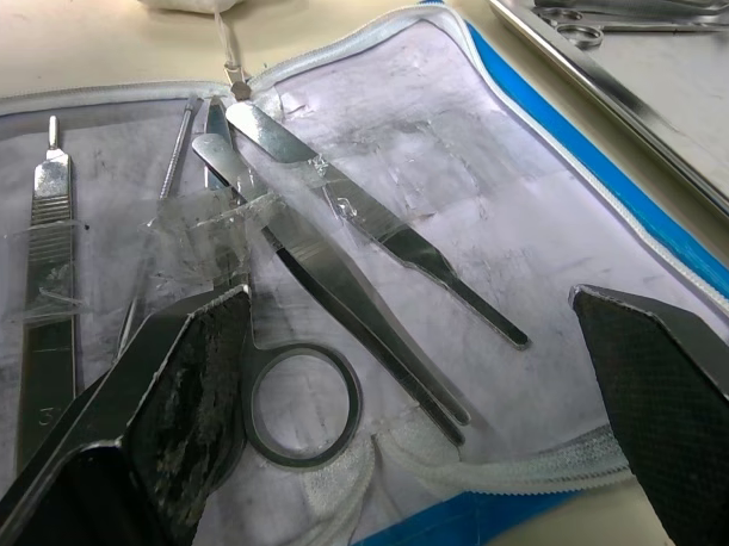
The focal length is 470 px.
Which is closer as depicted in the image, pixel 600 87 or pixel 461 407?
pixel 461 407

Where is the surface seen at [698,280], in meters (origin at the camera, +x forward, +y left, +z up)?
(0.106, -0.076, -0.002)

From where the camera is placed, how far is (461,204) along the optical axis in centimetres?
12.5

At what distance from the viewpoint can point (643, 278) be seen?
4.29 inches

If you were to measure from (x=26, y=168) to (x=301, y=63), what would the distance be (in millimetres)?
91

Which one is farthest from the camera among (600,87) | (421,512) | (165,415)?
(600,87)

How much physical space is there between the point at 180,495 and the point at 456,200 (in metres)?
0.093

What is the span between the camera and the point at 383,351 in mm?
102

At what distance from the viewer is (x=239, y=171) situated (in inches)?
5.02

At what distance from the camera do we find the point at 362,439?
9.2 cm

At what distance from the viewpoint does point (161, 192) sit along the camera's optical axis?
0.410 feet

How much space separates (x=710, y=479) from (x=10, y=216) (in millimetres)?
150

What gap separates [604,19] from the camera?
206mm

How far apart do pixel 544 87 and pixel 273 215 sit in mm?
108

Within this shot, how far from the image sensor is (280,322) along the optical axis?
0.348ft

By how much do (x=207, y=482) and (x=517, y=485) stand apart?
0.054m

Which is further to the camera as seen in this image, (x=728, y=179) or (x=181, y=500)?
(x=728, y=179)

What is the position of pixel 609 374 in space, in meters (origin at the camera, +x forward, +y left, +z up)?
(0.083, -0.044, -0.018)

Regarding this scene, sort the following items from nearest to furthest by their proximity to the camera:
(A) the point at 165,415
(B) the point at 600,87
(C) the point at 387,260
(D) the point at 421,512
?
1. (A) the point at 165,415
2. (D) the point at 421,512
3. (C) the point at 387,260
4. (B) the point at 600,87

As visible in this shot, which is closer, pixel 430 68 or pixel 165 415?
pixel 165 415

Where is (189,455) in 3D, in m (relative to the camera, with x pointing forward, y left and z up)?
(0.068, 0.025, -0.027)

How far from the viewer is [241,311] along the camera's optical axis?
3.60 inches
